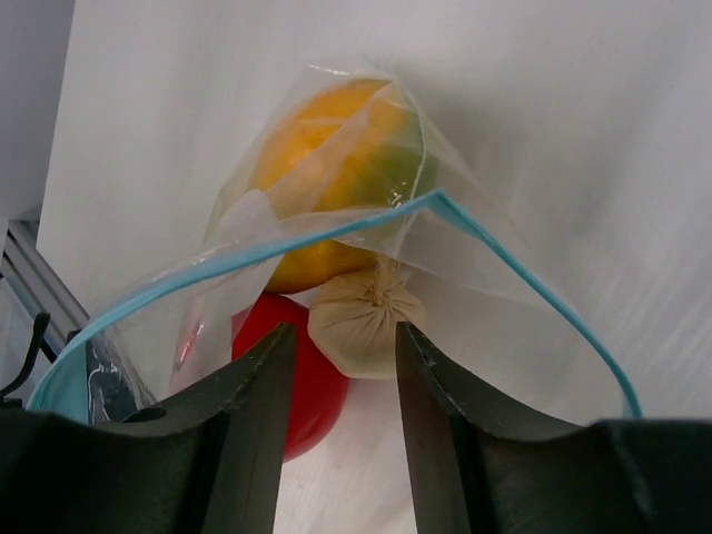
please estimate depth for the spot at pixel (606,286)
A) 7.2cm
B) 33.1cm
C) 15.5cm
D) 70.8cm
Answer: C) 15.5cm
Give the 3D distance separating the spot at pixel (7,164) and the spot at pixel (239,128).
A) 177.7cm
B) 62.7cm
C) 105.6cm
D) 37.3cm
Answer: D) 37.3cm
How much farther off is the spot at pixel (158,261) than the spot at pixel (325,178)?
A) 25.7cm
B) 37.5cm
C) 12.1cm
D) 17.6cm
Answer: D) 17.6cm
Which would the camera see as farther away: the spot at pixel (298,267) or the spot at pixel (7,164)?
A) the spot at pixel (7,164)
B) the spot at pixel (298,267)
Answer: A) the spot at pixel (7,164)
